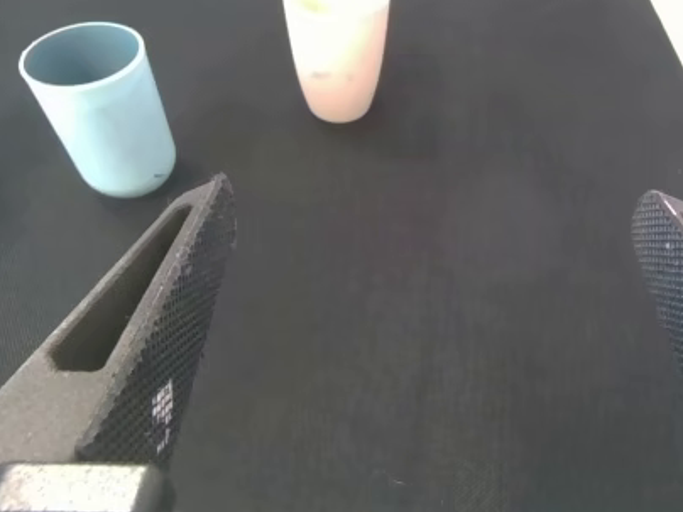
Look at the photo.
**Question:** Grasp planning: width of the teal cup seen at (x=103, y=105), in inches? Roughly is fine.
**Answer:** Roughly 3 in.

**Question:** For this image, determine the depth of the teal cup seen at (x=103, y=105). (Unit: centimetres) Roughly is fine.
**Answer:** Roughly 33 cm.

